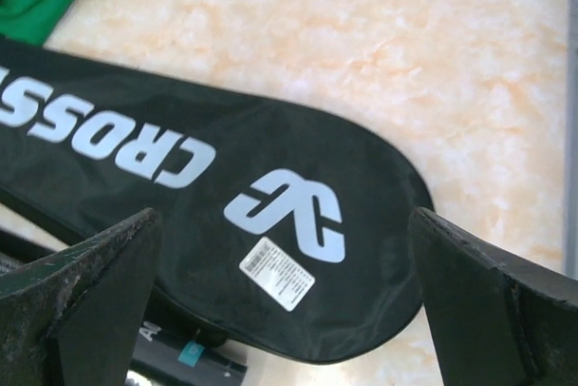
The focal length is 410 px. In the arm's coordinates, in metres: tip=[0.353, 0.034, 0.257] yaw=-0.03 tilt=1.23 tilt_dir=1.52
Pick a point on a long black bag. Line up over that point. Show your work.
Long black bag: at (88, 139)
Spot straight below the gripper: (273, 274)
Offset right in the picture ≈ -0.177 m
Offset up in the picture ≈ 0.122 m
Picture right, in the arm's axes = (cos(yaw), sin(yaw)) = (cos(-0.03), sin(-0.03)) = (1.000, -0.030)
Picture up, in the arm's axes = (-sin(yaw), cos(yaw)) = (0.030, 1.000)
Move = offset right * picture right + offset up * picture up = -0.177 * (1.000, -0.030) + 0.122 * (0.030, 1.000) = (-0.173, 0.127) m
Goal = tip + move = (0.353, 0.034) + (-0.173, 0.127) = (0.180, 0.161) m
Distance to move = sqrt((-0.173)^2 + 0.127^2) = 0.215 m
Lined up before moving (within 0.02 m)? 0.215 >= 0.02, so no
